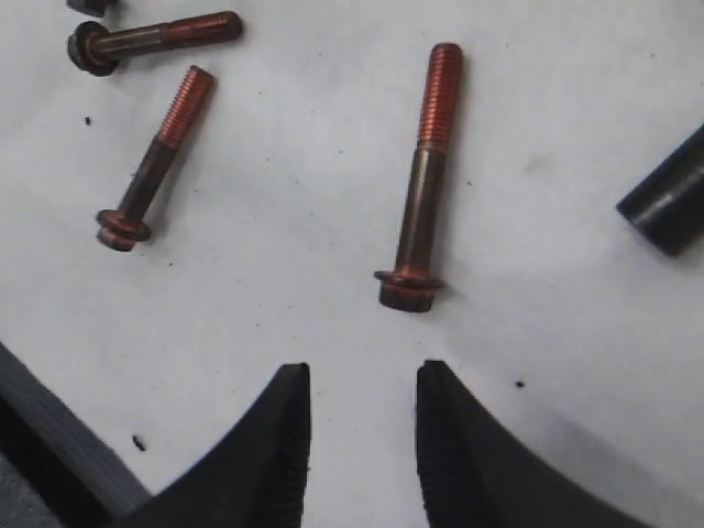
Between the surface at 176,452 and the surface at 443,114, the object deeper in the scene is the surface at 176,452.
From where the picture was taken, the surface at 80,294 is about 0.23 metres away.
From the lens, the surface at 242,47 is about 0.18 metres away.
Between the surface at 281,418 and the surface at 259,282, the one lying at greater depth is the surface at 259,282.
Looking through the camera, the surface at 227,50 is about 0.19 metres away.
